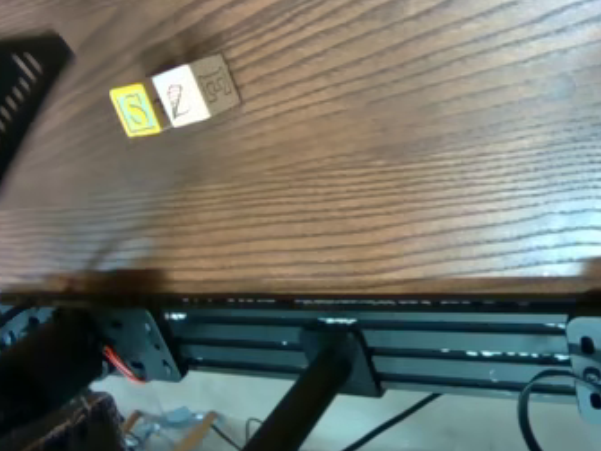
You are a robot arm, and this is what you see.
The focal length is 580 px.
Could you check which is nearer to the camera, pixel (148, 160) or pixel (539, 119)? pixel (539, 119)
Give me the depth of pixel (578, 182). 27 cm
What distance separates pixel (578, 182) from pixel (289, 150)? 17 cm
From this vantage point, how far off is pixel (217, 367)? 46 cm
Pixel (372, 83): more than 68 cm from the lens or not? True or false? false
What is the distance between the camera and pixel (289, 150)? 35 cm
